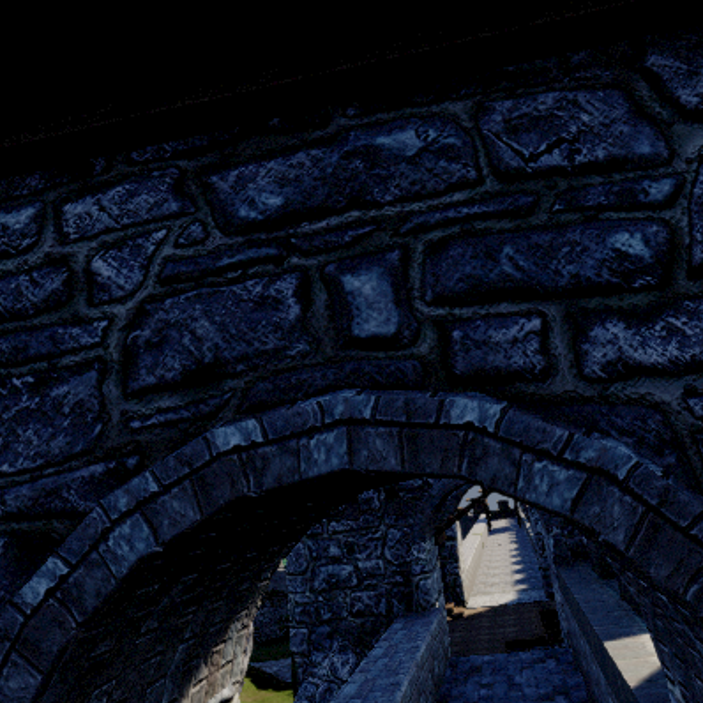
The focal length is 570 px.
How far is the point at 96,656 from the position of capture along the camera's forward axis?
2564 millimetres

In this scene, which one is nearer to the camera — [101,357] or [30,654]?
[30,654]

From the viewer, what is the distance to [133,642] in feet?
9.20

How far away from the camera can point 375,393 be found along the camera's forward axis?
2254 mm

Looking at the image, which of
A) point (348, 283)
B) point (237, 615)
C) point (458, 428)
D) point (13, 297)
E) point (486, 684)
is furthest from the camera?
point (486, 684)

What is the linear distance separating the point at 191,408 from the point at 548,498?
1.49 m

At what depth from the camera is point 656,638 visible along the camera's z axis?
11.2 feet

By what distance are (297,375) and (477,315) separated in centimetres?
79

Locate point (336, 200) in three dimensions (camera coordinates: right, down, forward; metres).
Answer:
(-0.06, -0.70, 2.56)

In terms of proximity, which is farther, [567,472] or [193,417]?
[193,417]

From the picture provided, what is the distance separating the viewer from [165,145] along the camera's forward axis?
2874mm

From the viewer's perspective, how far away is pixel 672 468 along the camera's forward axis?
1.98 metres

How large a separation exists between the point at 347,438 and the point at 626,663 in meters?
5.27

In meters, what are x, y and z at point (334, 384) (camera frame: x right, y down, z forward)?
(-0.06, 0.13, 2.37)

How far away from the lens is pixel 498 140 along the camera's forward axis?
2416 millimetres

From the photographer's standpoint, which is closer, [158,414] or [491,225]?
[491,225]

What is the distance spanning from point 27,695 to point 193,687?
4.82 feet

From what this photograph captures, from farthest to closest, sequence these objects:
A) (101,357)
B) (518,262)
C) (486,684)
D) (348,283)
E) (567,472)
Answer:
(486,684), (101,357), (348,283), (518,262), (567,472)

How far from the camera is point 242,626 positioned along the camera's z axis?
413 cm

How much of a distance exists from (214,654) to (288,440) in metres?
2.26

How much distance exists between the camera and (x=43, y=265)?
289 centimetres

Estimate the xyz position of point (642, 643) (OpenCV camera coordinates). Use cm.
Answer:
(321, 319, 623)

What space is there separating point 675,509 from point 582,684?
10.4 m
